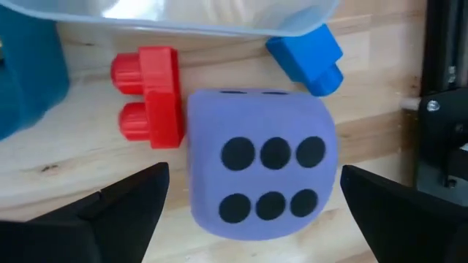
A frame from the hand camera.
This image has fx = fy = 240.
> With the camera turned upside down around its lens axis, which side of the red brick at pixel (150, 95) would the blue brick at pixel (311, 59) be on, left or right?
Left.
> Which side edge of the image does the red brick at pixel (150, 95) manage to be nearer to than the purple foam die at pixel (260, 164), left or right?
Left.
> Scanning the photo from top to bottom, do you reach the purple foam die at pixel (260, 164) after the blue brick at pixel (311, 59)?
Yes.
